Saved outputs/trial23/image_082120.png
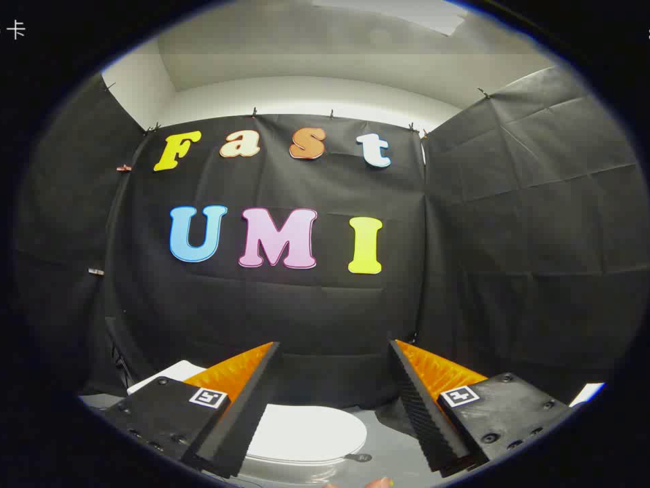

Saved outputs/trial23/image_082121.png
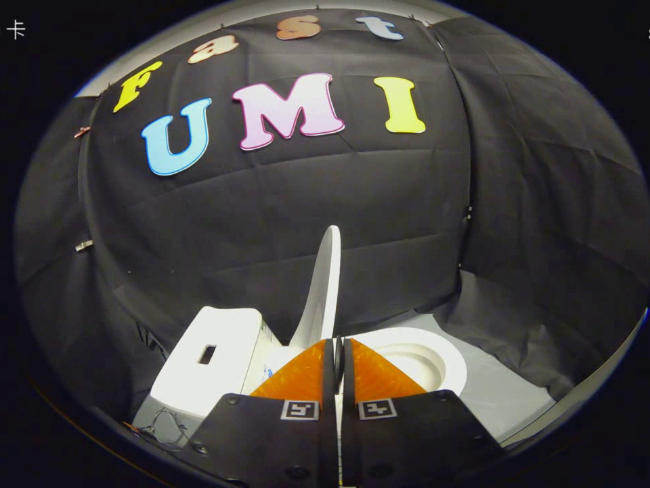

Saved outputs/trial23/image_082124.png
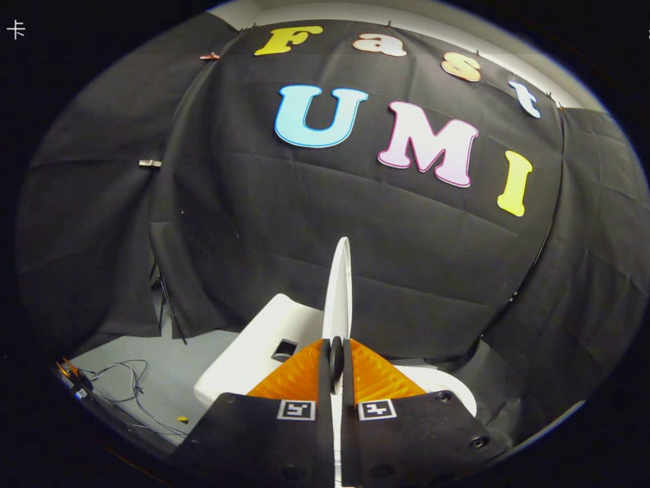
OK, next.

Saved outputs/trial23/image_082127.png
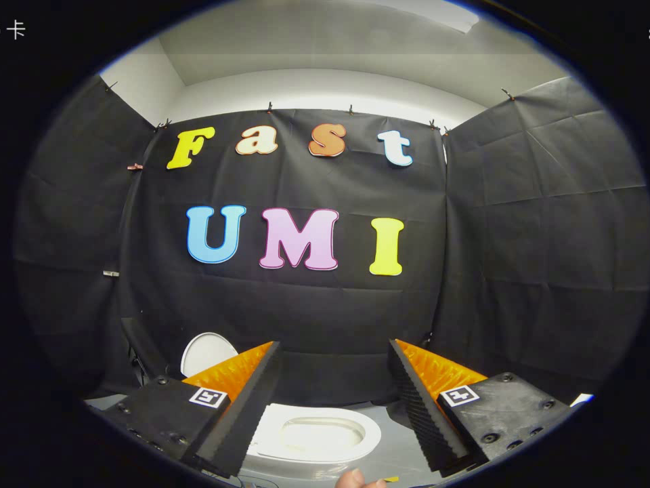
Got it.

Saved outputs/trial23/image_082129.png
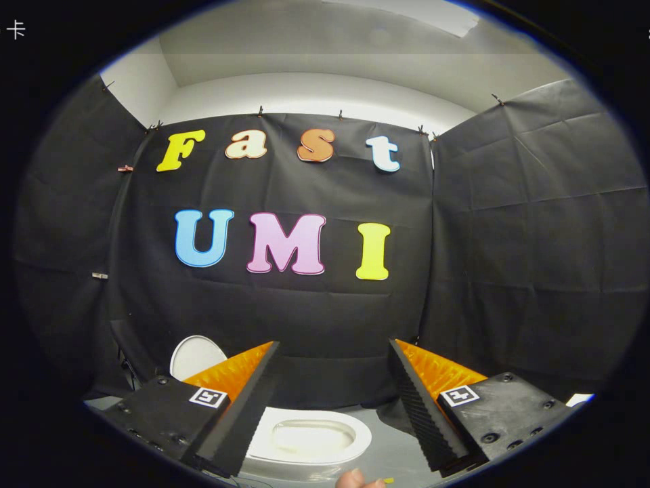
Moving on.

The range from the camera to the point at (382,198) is 111 cm.
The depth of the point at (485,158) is 74 cm.
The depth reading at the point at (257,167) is 106 cm.
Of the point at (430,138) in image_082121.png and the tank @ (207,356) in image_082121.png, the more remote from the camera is the point at (430,138) in image_082121.png.
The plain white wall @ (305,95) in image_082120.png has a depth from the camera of 167 cm.
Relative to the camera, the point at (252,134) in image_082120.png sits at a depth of 111 cm.
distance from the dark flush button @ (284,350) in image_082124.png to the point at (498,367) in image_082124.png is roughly 126 cm
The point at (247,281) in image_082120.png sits 99 cm from the camera.
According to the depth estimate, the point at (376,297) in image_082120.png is 104 cm from the camera.
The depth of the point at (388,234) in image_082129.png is 109 cm.
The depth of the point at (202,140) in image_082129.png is 103 cm.
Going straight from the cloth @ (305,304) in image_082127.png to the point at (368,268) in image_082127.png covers 36 cm.
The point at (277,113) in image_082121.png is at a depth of 65 cm.
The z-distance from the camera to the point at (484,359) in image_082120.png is 59 cm.
